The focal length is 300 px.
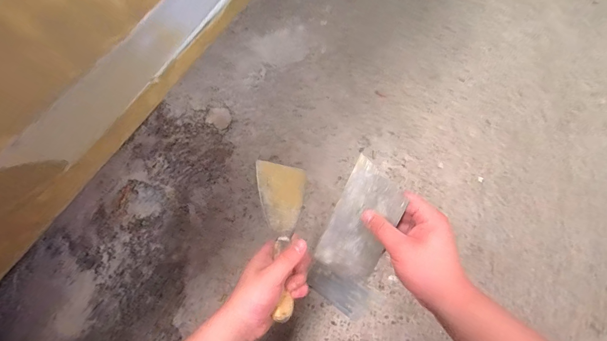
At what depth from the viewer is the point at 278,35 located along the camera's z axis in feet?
2.428

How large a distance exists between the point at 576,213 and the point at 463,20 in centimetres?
50.1

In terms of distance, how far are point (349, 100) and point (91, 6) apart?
516mm

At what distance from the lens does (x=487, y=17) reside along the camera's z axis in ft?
2.437

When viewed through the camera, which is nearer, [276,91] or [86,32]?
[86,32]

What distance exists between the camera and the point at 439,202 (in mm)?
625

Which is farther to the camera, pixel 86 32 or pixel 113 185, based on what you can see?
pixel 113 185

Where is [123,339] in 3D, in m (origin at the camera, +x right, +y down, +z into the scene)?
(-0.348, 0.326, 0.585)

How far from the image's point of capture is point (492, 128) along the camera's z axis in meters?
0.672

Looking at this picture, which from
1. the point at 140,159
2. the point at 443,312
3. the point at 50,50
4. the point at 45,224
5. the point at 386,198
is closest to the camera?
the point at 50,50

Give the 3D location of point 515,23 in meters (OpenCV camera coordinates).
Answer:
(0.516, -0.359, 0.738)

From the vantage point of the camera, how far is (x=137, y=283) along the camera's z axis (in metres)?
0.613

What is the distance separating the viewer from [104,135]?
39.1 cm

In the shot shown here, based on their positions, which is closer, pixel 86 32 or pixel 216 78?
pixel 86 32

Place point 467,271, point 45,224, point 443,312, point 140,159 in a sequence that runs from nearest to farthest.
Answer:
point 443,312 → point 45,224 → point 467,271 → point 140,159

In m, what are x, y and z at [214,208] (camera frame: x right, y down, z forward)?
(-0.188, 0.079, 0.640)

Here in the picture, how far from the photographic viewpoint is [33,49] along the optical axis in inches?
10.05

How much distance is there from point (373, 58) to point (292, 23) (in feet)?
0.718

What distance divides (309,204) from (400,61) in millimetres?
402

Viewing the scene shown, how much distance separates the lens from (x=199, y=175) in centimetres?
66.3

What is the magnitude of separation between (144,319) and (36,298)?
229mm

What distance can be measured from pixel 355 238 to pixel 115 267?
0.527 metres

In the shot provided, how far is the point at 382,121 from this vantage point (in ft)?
2.225
